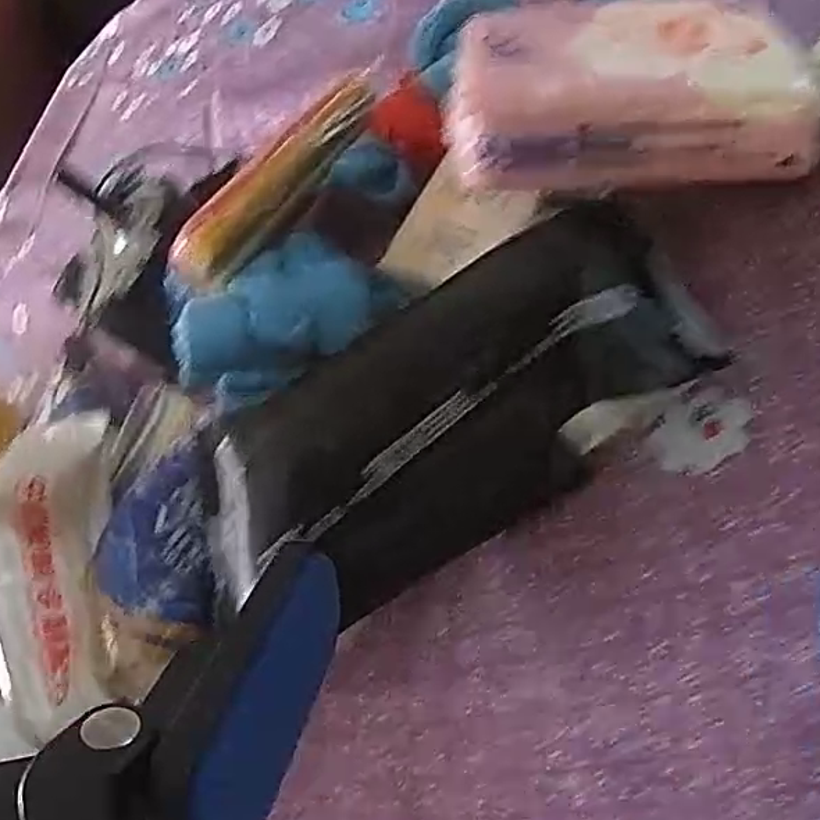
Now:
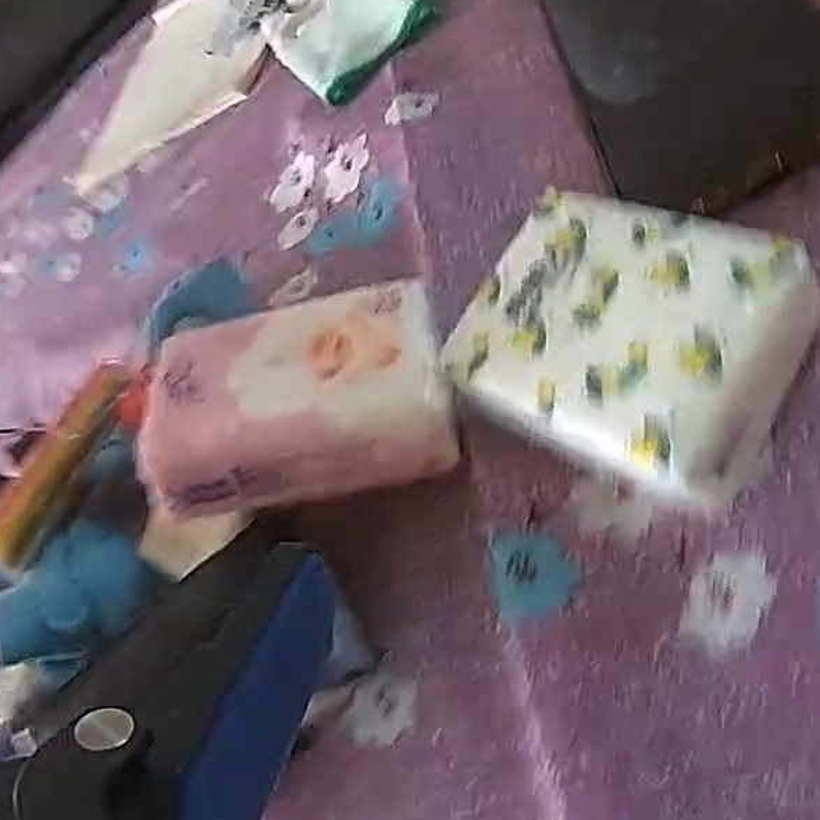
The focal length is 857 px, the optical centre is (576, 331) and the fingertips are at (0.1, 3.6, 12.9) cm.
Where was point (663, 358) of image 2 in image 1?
out of view
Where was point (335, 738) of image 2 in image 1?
[634, 467]
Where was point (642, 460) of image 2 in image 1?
out of view
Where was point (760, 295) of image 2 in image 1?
out of view
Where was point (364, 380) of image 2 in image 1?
[730, 62]
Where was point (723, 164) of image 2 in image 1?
out of view
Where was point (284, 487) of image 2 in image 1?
[627, 160]
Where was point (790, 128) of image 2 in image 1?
out of view
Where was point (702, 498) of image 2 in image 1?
out of view
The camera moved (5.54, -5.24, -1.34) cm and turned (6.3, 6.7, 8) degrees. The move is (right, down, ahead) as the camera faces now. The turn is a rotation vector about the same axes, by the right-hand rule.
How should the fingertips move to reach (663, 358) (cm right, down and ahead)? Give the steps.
Same point in image 1: out of view, so can't triangulate
Estimated depth ≈ 16.7 cm
Right of the camera = (x - centre x) × depth / focal length = (663 - 576) × 16.7 / 857 = 1.7 cm
Down from the camera = (y - centre y) × depth / focal length = (358 - 331) × 16.7 / 857 = 0.5 cm
Offset = (right, down, depth) - fingertips = (1.7, 0.5, 16.7) - (0.1, 3.6, 12.9) = (1.6, -3.1, 3.8) cm
Would closing now pinch that exact spot? no
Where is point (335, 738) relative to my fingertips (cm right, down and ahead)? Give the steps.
Same point in image 1: (634, 467)
Lens distortion: too large to triangulate
Estimated depth ≈ 18.8 cm
Right of the camera ≈ -5.9 cm
Down from the camera ≈ 10.0 cm
Offset = (right, down, depth) - fingertips = (-5.9, 10.0, 18.8) - (0.1, 3.6, 12.9) = (-6.0, 6.4, 5.9) cm
Would closing now pinch that exact spot? no
